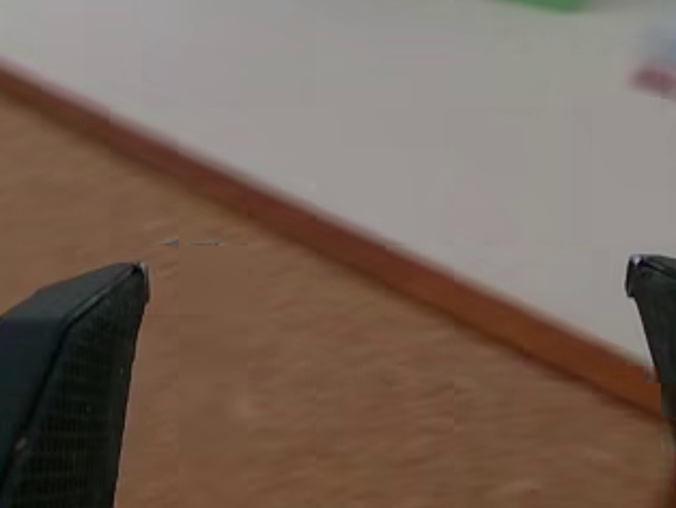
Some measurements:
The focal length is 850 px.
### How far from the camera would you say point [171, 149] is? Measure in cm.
32.0 cm

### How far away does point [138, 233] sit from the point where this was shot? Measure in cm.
27.9 cm

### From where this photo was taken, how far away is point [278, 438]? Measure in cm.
22.2 cm

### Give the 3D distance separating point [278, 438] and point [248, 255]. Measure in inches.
2.9 in

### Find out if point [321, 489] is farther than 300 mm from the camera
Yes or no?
no

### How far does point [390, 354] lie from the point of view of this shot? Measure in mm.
252 mm

